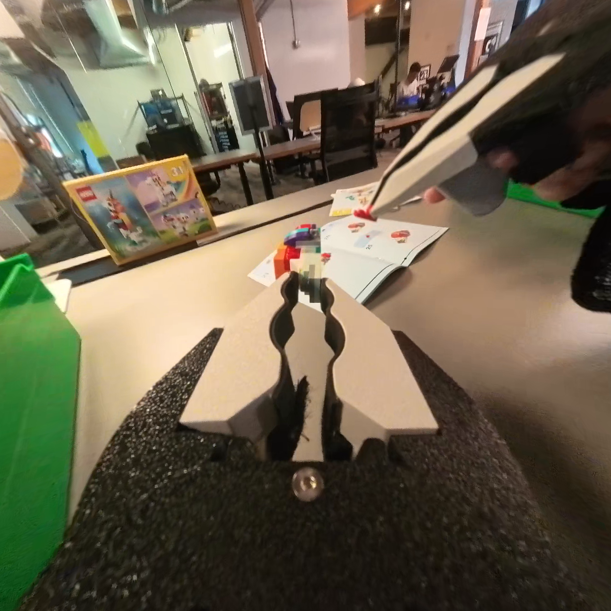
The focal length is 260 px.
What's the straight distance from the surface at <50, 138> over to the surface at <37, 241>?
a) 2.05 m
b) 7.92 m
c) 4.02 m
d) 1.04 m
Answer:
a
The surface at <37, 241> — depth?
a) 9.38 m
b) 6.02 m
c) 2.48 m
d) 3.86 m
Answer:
d
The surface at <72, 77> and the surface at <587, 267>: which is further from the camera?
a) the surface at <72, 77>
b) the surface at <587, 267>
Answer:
a
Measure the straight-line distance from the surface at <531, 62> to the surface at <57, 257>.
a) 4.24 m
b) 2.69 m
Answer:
a
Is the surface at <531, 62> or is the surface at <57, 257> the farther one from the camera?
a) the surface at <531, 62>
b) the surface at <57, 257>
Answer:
b
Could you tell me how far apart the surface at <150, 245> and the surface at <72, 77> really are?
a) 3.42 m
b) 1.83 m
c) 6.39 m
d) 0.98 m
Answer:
c
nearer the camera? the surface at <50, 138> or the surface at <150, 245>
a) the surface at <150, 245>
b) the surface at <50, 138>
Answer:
a
